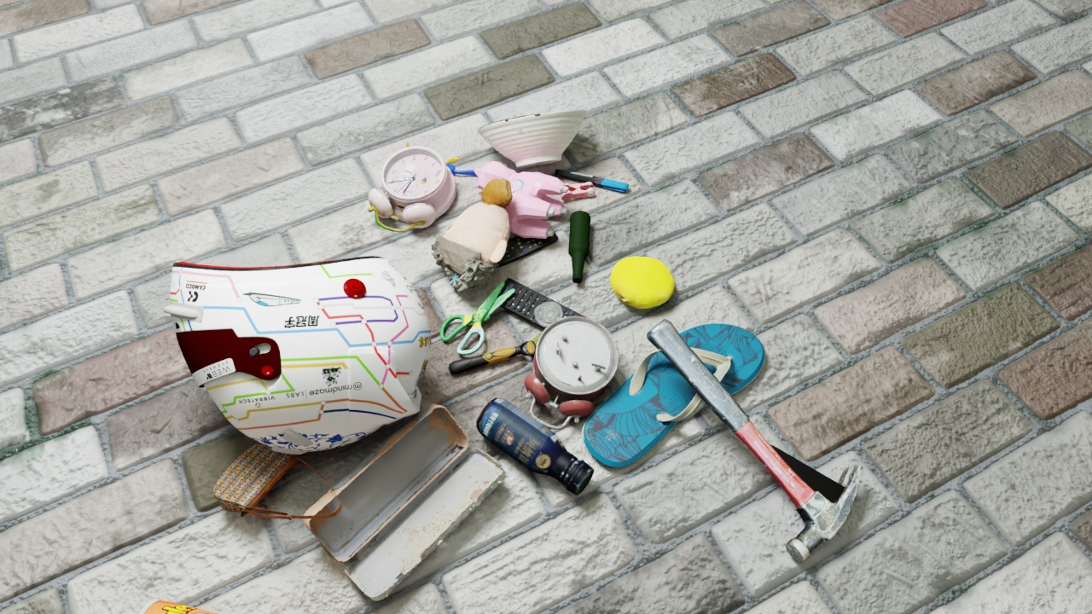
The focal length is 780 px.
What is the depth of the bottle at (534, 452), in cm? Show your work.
Edges: (482, 410), (588, 483)
True span: about 16.3 cm
Apparent span = sqrt((588 - 482)^2 + (483 - 410)^2) = 129 px
Depth = focal length * true span / apparent span = 780 * 16.3 / 129 = 98.6 cm
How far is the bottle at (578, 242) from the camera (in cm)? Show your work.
Edges: (580, 210), (577, 283)
True span: about 11.1 cm
Apparent span = sqrt((580 - 577)^2 + (283 - 210)^2) = 73 px
Depth = focal length * true span / apparent span = 780 * 11.1 / 73 = 118.6 cm
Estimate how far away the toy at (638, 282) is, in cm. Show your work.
Edges: (610, 282), (675, 282)
True span: about 9.4 cm
Apparent span = 675 - 610 = 65 px
Depth = focal length * true span / apparent span = 780 * 9.4 / 65 = 112.8 cm
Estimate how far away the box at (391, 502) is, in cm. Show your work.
Edges: (333, 558), (465, 434)
True span: about 21.7 cm
Apparent span = sqrt((465 - 333)^2 + (558 - 434)^2) = 181 px
Depth = focal length * true span / apparent span = 780 * 21.7 / 181 = 93.5 cm
